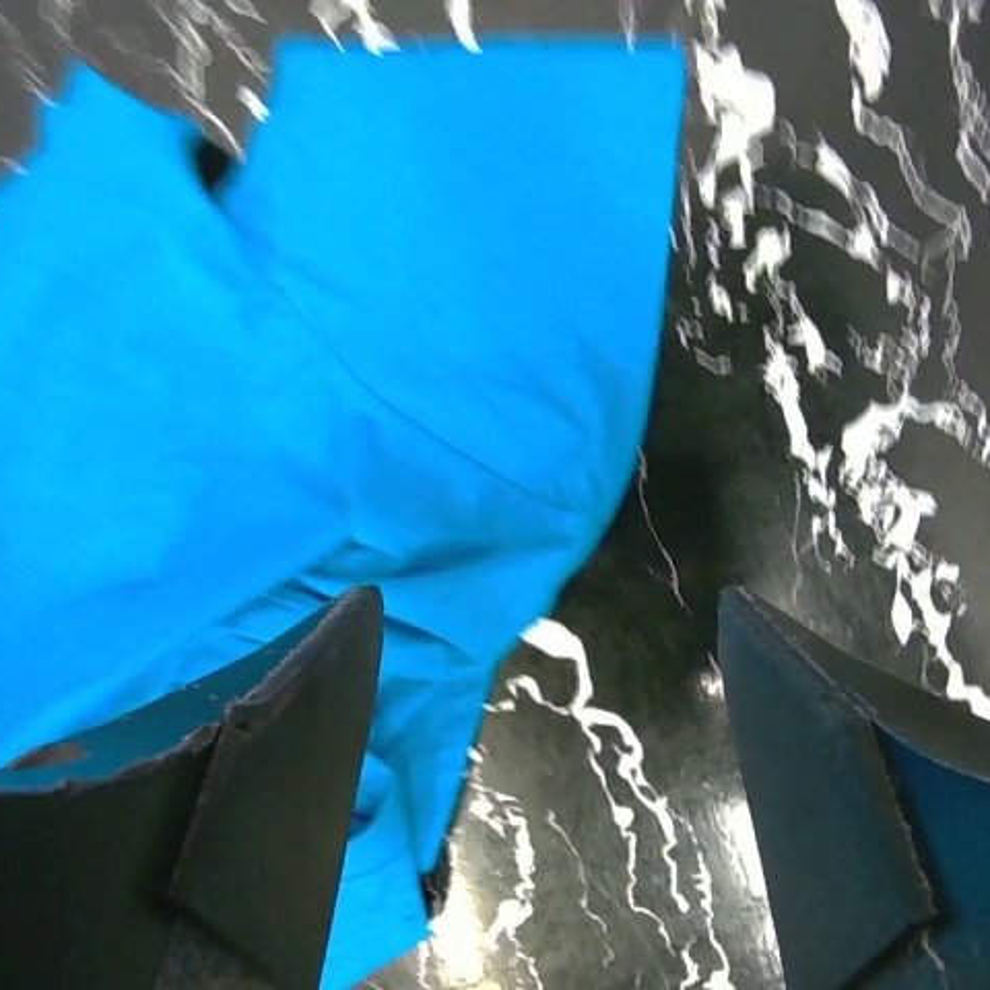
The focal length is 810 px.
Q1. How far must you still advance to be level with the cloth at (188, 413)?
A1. 14.3 cm

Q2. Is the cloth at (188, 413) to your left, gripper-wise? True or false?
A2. true

